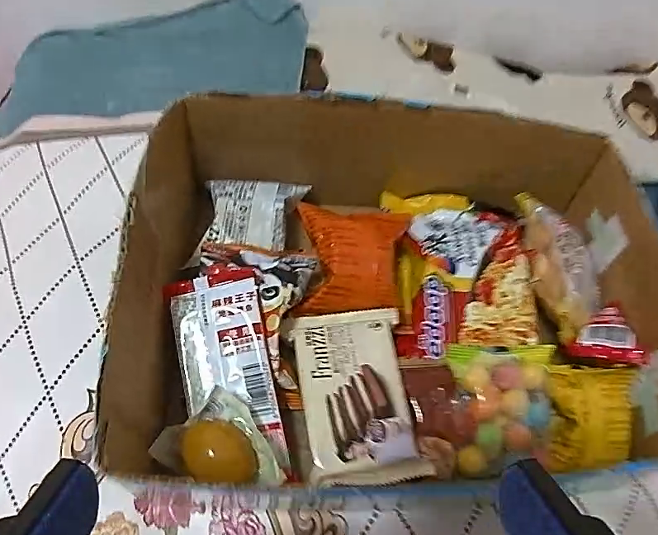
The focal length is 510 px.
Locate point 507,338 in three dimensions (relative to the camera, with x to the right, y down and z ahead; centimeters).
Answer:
(11.6, 4.4, 31.4)

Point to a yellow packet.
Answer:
(594, 416)

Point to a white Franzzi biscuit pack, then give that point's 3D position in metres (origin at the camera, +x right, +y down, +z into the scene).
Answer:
(355, 390), at (0.016, 0.071, 0.287)

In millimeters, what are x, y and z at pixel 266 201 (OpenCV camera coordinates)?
(-43, -46, 350)

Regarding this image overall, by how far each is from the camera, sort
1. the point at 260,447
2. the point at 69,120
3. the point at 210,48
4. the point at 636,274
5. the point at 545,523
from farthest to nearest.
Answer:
1. the point at 210,48
2. the point at 69,120
3. the point at 636,274
4. the point at 260,447
5. the point at 545,523

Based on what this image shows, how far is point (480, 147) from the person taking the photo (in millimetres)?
359

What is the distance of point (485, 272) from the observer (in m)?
0.337

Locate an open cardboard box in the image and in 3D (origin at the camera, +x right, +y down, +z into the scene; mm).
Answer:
(376, 144), at (34, -88, 354)

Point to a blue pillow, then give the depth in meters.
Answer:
[160,61], 0.978 meters

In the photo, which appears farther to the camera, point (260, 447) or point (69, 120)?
point (69, 120)

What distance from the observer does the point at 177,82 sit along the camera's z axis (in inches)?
37.96

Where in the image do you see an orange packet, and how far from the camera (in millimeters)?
[350,260], 325 millimeters

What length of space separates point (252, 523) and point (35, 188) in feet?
1.095

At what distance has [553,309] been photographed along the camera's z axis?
12.39 inches

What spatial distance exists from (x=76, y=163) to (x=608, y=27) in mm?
1144

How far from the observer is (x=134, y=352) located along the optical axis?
0.246 meters

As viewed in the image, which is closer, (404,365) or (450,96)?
(404,365)

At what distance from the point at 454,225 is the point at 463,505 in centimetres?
19.5

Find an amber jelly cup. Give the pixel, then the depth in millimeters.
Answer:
(218, 450), 250 millimeters

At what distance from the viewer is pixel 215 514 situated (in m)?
0.272

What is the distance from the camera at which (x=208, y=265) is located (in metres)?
0.315

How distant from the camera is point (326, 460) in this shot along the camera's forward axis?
26.1cm

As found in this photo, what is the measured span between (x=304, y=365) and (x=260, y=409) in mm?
37
